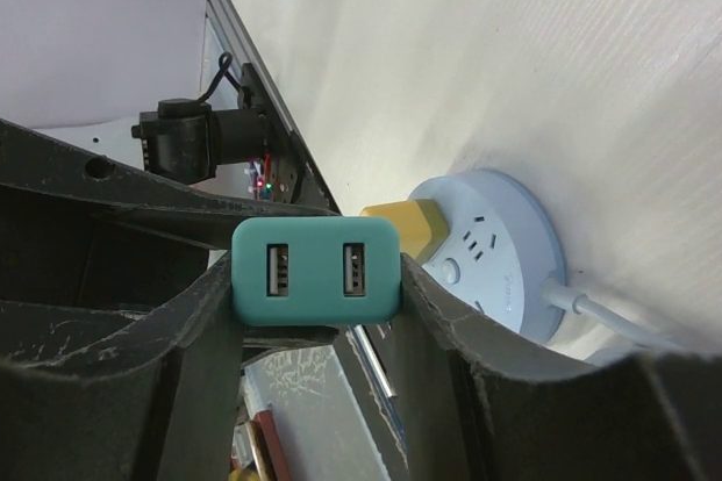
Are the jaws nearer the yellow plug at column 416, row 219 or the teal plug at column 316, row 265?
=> Closest is the teal plug.
